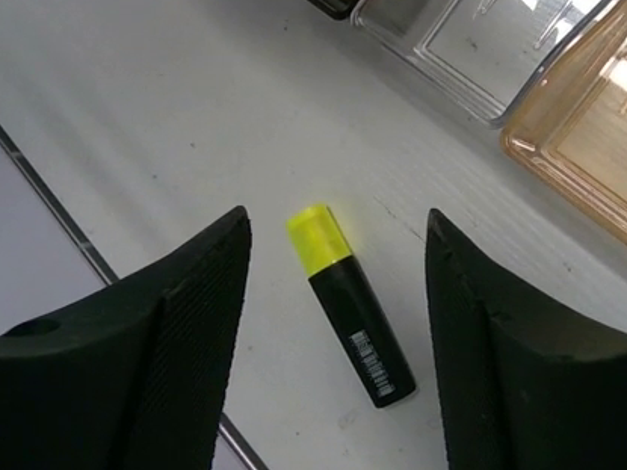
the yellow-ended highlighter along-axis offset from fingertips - 4.9 cm
